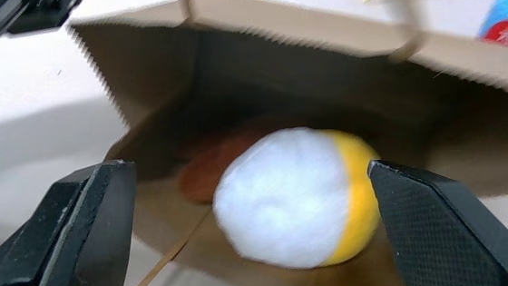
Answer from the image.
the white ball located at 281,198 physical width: 5.9 centimetres
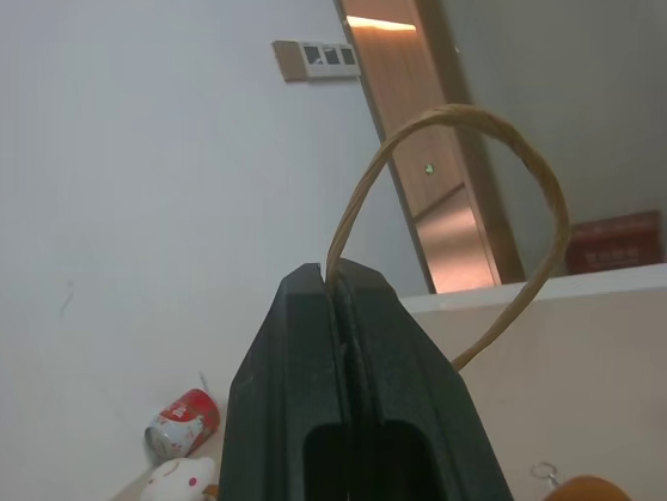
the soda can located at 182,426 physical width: 6.2 centimetres
